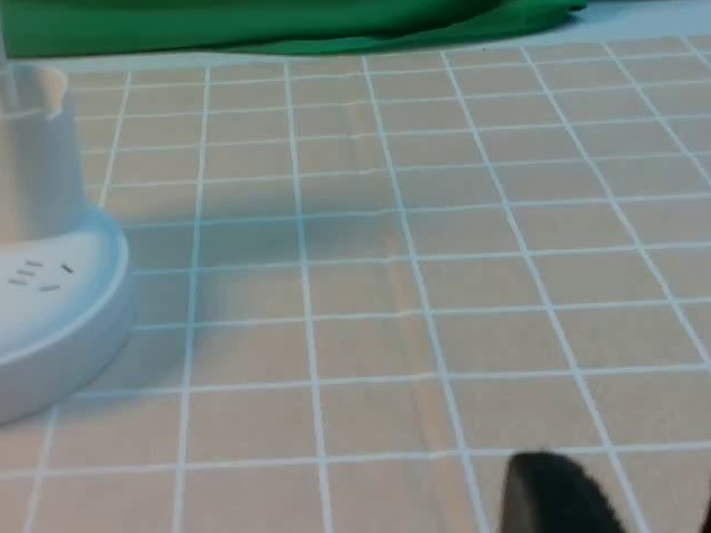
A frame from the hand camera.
(1) What's the z-distance of the point at (x=509, y=167) from the camera? No need to be exact. Spell it out.
Solution: Five hundred ten millimetres
(2) Depth check: is the point at (x=212, y=269) in front of the point at (x=700, y=452) from the camera's point of view? True or false?
Solution: False
(3) distance camera the point at (x=151, y=338)
No need to be exact. Spell it out.
Solution: Three hundred ninety-seven millimetres
(4) Depth to the point at (x=19, y=175), please. No need to be exact. Spell it out.
Solution: Three hundred eighty-three millimetres
(5) Who is nearer to the camera, the point at (x=363, y=475) or the point at (x=535, y=282)?
Solution: The point at (x=363, y=475)
(6) how far away is the point at (x=363, y=475) from the point at (x=509, y=167)
No need to be exact. Spell it out.
Solution: Two hundred twenty millimetres
(7) Could you work out the distance between the point at (x=212, y=269) and the point at (x=535, y=282)? No need to be exact. Spell it out.
Solution: One hundred thirty-six millimetres
